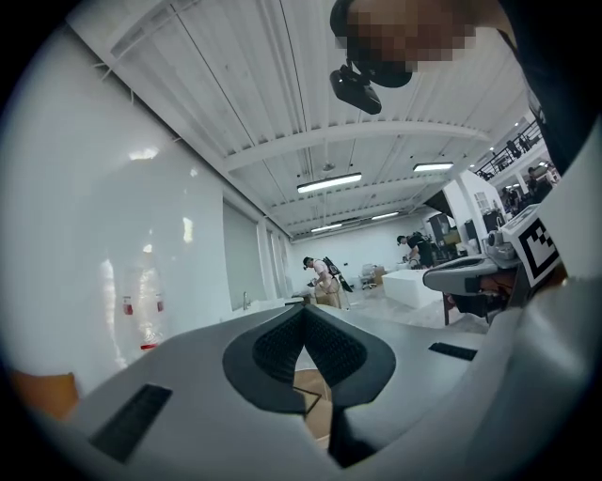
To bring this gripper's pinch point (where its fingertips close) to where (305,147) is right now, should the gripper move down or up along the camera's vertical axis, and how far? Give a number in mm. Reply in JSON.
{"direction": "up", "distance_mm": 1270}

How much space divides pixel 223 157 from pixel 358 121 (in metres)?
1.97

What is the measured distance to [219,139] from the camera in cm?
142.3

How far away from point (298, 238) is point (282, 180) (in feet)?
8.95

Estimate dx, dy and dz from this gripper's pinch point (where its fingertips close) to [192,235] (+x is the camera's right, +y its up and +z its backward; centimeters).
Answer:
(-114.4, 8.7, -113.9)

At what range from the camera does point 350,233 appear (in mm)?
4966

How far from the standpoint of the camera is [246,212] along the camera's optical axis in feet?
9.35

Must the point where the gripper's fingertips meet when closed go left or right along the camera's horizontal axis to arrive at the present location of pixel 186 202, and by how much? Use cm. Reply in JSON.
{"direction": "left", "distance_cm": 122.1}

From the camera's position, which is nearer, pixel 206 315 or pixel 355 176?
pixel 206 315

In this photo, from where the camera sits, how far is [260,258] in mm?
3243

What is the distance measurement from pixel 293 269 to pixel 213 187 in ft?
13.20

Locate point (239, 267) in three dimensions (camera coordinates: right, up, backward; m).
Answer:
(-1.076, -0.493, -2.280)

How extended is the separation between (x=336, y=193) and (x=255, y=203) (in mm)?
1967

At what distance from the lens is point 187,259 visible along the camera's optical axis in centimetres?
113.2

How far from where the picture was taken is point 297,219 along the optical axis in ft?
14.69

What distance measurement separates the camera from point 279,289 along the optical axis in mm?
4050

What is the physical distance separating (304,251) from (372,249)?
8.258 ft

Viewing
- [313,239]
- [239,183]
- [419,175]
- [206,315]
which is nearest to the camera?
[206,315]

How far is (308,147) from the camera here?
1.93 m

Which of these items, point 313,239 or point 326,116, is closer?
point 326,116

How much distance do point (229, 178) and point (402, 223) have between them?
5.65 meters

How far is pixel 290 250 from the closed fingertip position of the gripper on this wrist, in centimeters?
502.2

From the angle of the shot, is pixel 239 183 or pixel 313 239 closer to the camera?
pixel 239 183

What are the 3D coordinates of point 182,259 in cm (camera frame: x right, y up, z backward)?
(-110.2, -19.7, -107.4)

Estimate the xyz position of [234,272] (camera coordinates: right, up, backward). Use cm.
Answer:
(-107.1, -54.7, -208.7)

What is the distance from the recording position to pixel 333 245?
16.467 feet

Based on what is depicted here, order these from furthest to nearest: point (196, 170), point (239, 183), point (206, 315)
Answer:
point (239, 183) → point (196, 170) → point (206, 315)
